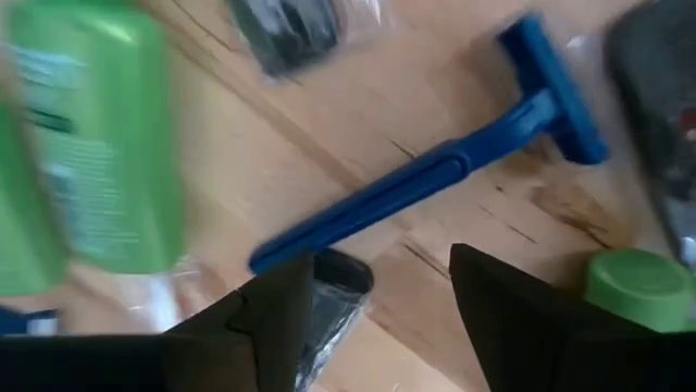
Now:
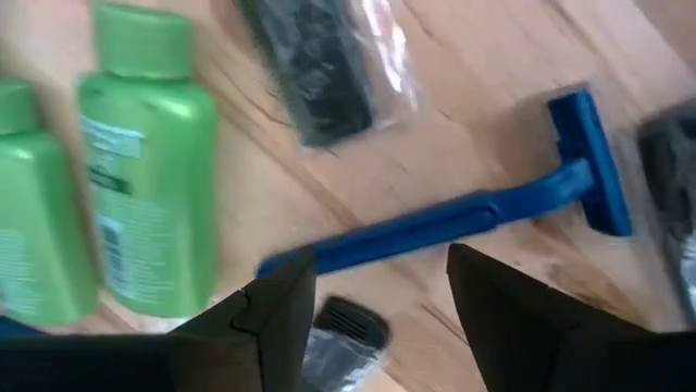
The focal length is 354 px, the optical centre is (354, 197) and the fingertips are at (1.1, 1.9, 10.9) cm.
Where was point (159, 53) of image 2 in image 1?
out of view
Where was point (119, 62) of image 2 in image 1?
out of view
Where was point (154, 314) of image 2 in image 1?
[121, 271]
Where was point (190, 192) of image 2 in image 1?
[143, 128]
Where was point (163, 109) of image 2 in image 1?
[96, 28]
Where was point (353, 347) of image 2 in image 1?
[336, 295]
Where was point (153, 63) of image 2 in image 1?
out of view
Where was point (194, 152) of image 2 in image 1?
[141, 83]
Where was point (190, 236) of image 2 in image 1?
[150, 181]
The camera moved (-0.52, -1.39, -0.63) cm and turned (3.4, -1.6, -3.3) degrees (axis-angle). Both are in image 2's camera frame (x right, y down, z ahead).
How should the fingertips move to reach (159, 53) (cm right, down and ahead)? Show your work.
Match in image 1: out of view, so can't triangulate
Depth by eye ≈ 9.2 cm
Right of the camera = (x - centre x) · depth / focal length = (159 - 354) · 9.2 / 354 = -5.1 cm
Down from the camera = (y - centre y) · depth / focal length = (53 - 197) · 9.2 / 354 = -3.7 cm
Offset = (right, down, depth) - fingertips = (-5.1, -3.7, 9.2) - (1.1, 1.9, 10.9) = (-6.2, -5.6, -1.7) cm
Between the fingers? no
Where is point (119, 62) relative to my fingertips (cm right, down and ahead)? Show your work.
Match in image 1: out of view, so can't triangulate
Depth by eye ≈ 9.1 cm
Right of the camera = (x - centre x) · depth / focal length = (119 - 354) · 9.1 / 354 = -6.0 cm
Down from the camera = (y - centre y) · depth / focal length = (62 - 197) · 9.1 / 354 = -3.5 cm
Offset = (right, down, depth) - fingertips = (-6.0, -3.5, 9.1) - (1.1, 1.9, 10.9) = (-7.1, -5.4, -1.8) cm
Between the fingers? no
